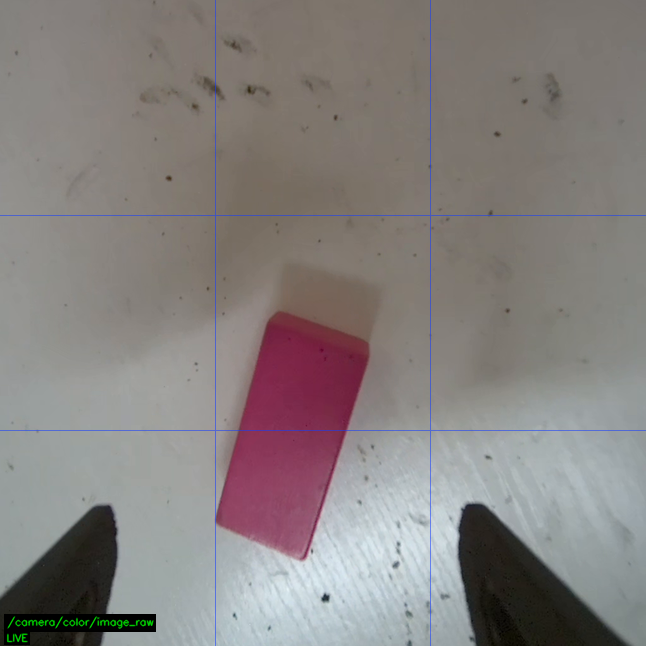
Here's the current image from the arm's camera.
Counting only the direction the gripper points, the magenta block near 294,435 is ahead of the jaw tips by 0.028 m.
